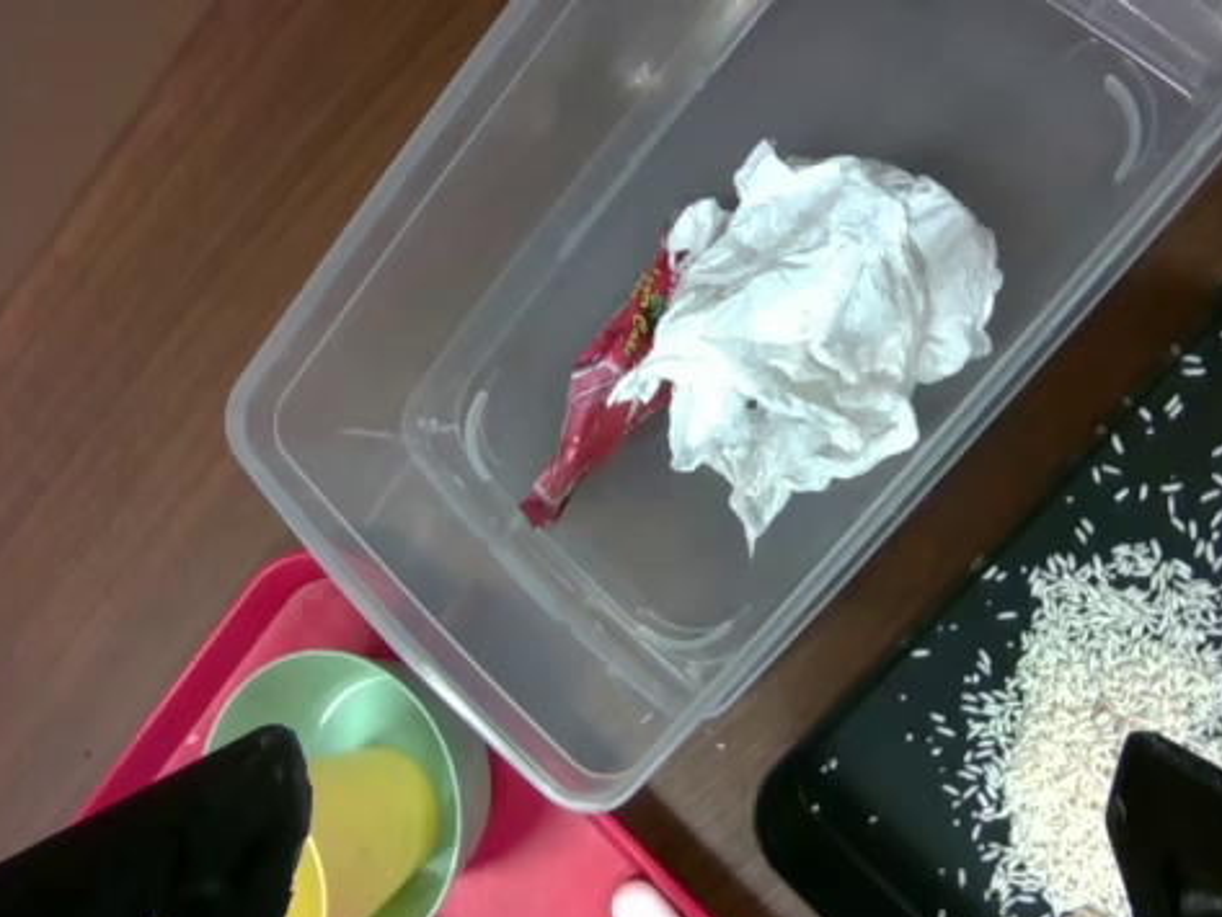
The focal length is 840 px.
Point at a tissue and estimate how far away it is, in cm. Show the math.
Pixel: (828, 311)
Endpoints: (701, 465), (926, 179)
Apparent size = √((926 - 701)² + (465 - 179)²) = 364 px
Real size ≈ 12.7 cm
Distance from the camera = focal length · real size / apparent size = 840 · 12.7 / 364 = 29.3 cm
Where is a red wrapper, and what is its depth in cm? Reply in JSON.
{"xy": [598, 424], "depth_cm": 32.8}
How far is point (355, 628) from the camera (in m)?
0.371
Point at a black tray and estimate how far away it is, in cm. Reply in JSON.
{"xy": [866, 848], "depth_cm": 31.2}
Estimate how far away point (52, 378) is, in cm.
43.2
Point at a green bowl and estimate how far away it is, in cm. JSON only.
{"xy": [321, 693], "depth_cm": 34.3}
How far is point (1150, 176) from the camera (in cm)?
30.0
